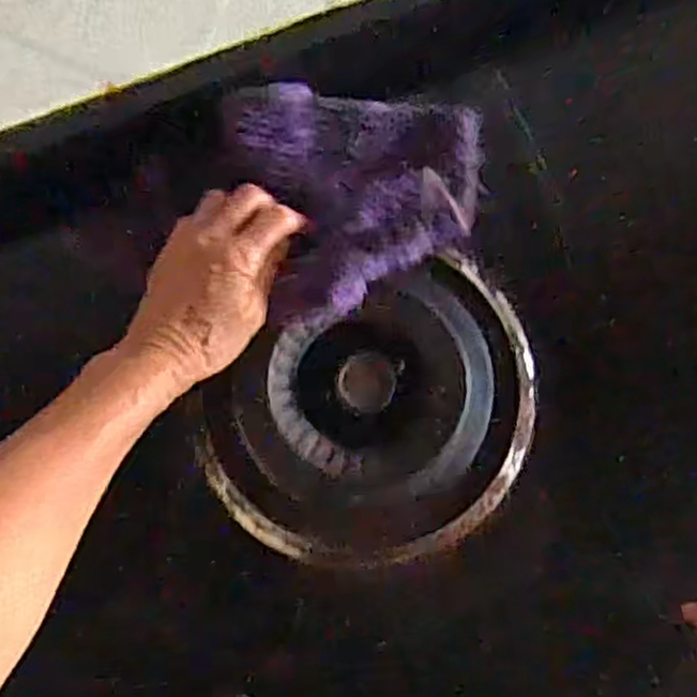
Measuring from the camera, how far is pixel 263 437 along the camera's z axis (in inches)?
18.53

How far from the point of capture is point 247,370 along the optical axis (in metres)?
0.47

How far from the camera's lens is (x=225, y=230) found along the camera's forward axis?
454 mm

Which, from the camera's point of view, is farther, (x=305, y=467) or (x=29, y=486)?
(x=305, y=467)

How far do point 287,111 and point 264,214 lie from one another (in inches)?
2.92

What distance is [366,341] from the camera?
474 millimetres

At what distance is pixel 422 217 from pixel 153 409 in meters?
0.20

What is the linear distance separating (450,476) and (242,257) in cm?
18.3

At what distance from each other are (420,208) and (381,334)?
0.268ft

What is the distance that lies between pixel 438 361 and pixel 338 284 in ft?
0.26

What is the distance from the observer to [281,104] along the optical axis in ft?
1.59

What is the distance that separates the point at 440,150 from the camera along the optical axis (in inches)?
20.53

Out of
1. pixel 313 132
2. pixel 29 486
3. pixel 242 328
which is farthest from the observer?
pixel 313 132

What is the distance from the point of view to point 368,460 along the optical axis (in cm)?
47.0

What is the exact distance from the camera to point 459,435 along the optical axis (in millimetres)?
466

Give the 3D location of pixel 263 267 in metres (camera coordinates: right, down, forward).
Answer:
(-0.051, -0.049, 0.460)

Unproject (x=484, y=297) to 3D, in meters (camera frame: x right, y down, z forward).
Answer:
(0.090, -0.034, 0.503)

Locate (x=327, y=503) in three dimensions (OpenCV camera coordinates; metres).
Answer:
(-0.013, 0.096, 0.470)

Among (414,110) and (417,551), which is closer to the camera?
(417,551)

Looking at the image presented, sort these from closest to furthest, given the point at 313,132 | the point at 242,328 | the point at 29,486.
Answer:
the point at 29,486
the point at 242,328
the point at 313,132

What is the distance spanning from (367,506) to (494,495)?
81 mm

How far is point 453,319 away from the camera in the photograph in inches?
18.78
